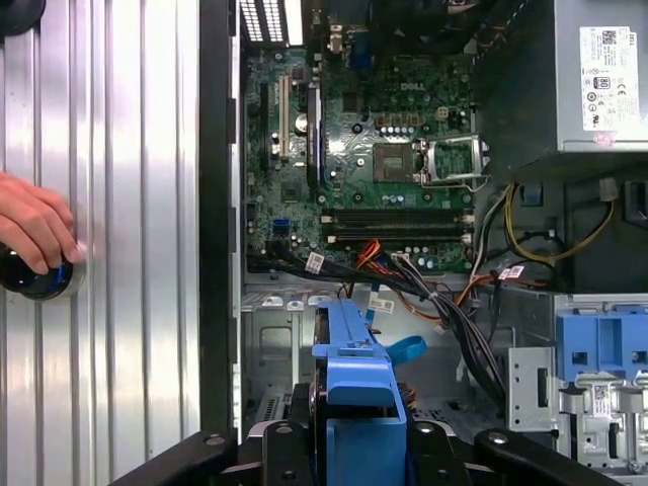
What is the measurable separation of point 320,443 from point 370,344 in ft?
0.119

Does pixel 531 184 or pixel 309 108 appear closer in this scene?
pixel 309 108

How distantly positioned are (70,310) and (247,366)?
0.208 metres

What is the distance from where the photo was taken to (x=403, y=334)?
17.59 inches

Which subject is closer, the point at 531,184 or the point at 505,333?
the point at 505,333

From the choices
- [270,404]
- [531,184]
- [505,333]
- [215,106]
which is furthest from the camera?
[531,184]

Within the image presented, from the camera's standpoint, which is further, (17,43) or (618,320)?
(17,43)

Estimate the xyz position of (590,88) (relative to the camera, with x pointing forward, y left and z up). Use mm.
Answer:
(296, -201, 119)

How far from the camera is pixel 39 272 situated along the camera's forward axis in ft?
1.272

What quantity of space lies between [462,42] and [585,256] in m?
0.247

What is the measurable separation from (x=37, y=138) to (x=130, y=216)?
0.454 feet

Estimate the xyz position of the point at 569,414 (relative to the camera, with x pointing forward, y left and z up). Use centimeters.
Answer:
(28.8, -17.9, -12.1)

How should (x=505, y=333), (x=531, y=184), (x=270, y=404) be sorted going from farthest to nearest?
(x=531, y=184) → (x=270, y=404) → (x=505, y=333)

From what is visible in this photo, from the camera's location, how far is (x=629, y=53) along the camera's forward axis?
29.8 cm

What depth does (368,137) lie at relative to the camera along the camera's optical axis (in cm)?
43.4

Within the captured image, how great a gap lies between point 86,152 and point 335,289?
317 mm

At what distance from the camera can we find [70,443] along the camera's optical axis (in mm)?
442

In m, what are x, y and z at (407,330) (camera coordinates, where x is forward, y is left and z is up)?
(0.447, -0.095, -0.092)

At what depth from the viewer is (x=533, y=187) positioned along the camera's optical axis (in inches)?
17.47

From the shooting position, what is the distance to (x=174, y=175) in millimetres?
449

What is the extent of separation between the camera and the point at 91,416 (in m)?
0.443

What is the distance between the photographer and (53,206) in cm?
41.7

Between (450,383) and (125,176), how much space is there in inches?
16.92
